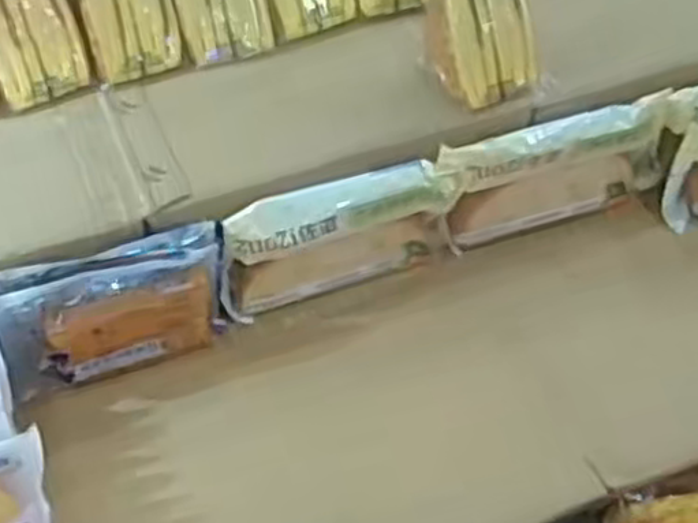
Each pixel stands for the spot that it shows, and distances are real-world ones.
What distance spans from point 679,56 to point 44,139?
47.7 cm

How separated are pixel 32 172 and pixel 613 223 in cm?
44.1

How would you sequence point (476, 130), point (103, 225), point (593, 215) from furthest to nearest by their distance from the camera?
point (593, 215)
point (476, 130)
point (103, 225)

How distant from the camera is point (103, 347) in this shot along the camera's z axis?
0.59m

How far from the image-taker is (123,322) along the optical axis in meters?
0.59

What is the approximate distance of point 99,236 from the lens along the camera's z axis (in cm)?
58.8

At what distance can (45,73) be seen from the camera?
638 mm

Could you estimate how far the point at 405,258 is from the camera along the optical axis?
0.70 metres

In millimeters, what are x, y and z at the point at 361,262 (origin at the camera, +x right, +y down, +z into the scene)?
(6, 0, 678)

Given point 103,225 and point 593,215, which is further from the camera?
point 593,215

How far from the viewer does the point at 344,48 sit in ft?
2.33

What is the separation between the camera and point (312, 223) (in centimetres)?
64.2

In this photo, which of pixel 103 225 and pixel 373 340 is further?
pixel 373 340

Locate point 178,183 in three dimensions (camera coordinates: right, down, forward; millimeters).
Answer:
(-113, -51, 611)

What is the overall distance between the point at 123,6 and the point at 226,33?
78 millimetres

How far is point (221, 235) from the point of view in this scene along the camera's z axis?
24.23 inches

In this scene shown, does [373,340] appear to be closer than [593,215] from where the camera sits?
Yes

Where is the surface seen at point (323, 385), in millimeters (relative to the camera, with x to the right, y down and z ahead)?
(-20, 85, 668)

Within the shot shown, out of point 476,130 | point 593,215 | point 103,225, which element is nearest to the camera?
point 103,225

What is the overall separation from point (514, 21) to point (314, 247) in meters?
0.21

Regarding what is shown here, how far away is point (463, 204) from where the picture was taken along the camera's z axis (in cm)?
70.9

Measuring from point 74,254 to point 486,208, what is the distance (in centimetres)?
30.6

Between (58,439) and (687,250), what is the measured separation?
1.607ft
